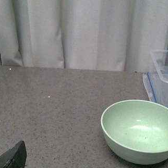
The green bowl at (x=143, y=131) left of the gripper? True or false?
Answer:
False.
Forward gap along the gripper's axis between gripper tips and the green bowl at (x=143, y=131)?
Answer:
9.3 in.
